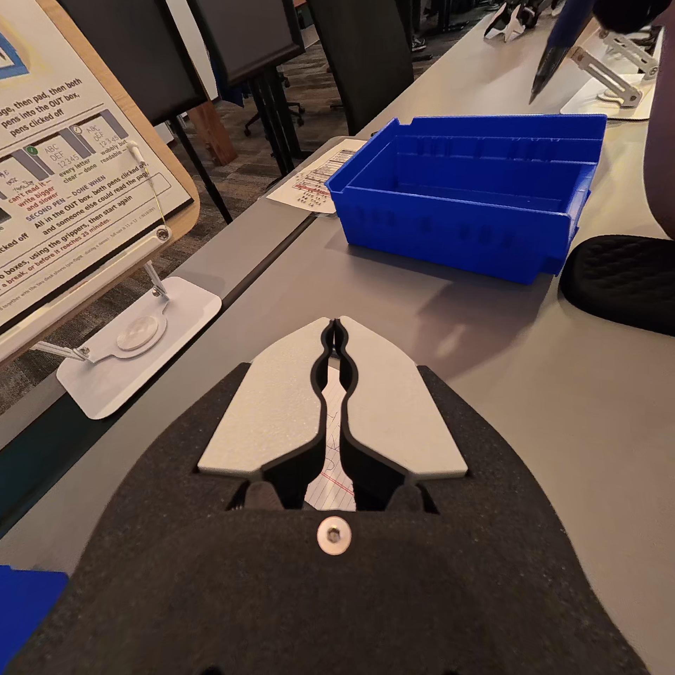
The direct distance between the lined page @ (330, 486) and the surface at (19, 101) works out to 42.9 centimetres.
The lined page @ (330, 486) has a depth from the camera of 25.8 centimetres.
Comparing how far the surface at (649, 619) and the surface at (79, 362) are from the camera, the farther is the surface at (79, 362).
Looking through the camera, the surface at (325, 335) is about 11.2 centimetres away.
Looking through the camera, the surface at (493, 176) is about 44.0 centimetres away.
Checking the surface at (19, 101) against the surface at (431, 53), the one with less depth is the surface at (19, 101).
